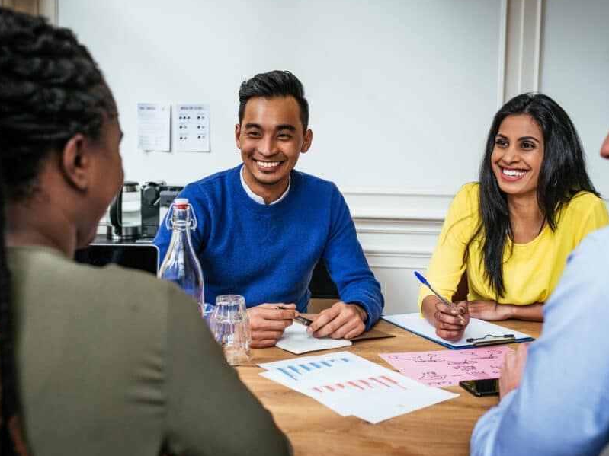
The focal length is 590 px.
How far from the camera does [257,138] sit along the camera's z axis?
1.93m

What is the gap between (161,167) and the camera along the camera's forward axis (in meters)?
3.09

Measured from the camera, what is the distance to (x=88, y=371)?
597mm

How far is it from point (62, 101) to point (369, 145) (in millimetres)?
2466

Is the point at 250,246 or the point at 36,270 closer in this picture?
the point at 36,270

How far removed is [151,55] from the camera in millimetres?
3017

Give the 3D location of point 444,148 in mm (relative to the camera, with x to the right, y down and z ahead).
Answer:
(716, -405, 3040)

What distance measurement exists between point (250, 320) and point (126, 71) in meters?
2.11

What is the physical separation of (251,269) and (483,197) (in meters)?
0.87

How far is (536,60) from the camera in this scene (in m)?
2.95

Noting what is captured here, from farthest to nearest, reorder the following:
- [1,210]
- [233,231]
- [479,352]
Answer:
1. [233,231]
2. [479,352]
3. [1,210]

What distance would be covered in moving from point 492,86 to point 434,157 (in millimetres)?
451

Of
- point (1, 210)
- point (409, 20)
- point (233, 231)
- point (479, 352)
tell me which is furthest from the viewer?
point (409, 20)

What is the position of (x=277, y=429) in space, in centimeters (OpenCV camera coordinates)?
(-3, 26, 77)

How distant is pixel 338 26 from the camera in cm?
298

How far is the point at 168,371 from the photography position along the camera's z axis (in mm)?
624

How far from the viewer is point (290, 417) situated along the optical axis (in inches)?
38.8

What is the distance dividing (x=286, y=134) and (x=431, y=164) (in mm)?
1319

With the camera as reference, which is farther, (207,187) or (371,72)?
(371,72)

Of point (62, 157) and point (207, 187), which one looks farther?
point (207, 187)

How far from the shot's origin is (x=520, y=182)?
2055 mm

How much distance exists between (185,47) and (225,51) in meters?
0.20

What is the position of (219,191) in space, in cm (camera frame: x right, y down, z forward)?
(-28, -12, 195)
